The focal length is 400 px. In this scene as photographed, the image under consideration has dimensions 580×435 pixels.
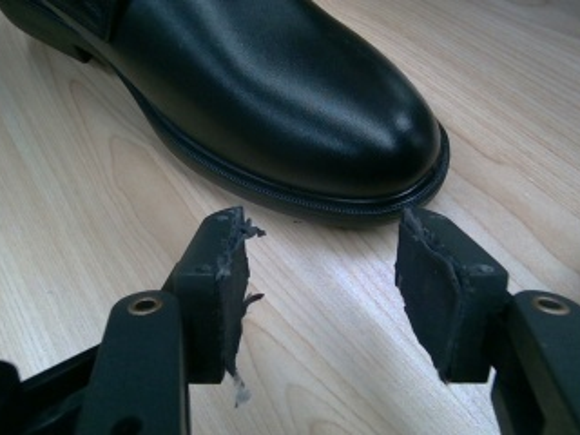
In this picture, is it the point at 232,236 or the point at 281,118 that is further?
the point at 281,118

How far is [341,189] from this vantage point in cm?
15.0

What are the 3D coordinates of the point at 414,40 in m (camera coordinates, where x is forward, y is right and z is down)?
(0.210, 0.066, -0.095)

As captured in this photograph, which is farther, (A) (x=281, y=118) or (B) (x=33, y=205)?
(B) (x=33, y=205)

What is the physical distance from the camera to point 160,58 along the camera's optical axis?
15.4 cm

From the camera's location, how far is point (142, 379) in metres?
0.05

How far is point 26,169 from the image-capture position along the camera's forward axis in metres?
0.22

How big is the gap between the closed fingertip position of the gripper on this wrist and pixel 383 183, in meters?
0.05

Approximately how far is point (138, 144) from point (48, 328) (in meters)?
0.10

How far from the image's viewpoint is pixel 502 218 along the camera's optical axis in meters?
0.16

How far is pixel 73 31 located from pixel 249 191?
12.0cm

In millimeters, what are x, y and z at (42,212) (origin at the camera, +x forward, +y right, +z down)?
(202, -127, -2)

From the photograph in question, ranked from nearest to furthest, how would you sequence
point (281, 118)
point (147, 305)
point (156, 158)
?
1. point (147, 305)
2. point (281, 118)
3. point (156, 158)

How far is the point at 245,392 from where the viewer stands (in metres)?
0.15

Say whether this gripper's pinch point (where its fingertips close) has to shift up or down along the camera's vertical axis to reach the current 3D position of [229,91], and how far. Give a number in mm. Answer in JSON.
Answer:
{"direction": "up", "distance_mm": 52}

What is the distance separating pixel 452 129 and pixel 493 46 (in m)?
0.06

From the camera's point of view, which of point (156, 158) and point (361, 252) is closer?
point (361, 252)

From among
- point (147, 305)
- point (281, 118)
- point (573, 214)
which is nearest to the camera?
point (147, 305)

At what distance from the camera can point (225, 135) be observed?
0.16 m

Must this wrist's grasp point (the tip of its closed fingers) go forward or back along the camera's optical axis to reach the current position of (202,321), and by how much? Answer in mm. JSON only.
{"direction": "back", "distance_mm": 39}

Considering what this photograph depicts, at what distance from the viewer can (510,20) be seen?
205 mm

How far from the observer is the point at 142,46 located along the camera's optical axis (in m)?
0.16

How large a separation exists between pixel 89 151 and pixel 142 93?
0.187 feet

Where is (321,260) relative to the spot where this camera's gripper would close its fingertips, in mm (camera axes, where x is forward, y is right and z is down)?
(55, 4, 12)

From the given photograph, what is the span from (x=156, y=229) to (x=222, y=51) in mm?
88

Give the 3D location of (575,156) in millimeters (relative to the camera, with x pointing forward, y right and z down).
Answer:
(168, 123, -26)

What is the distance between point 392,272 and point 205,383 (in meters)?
0.10
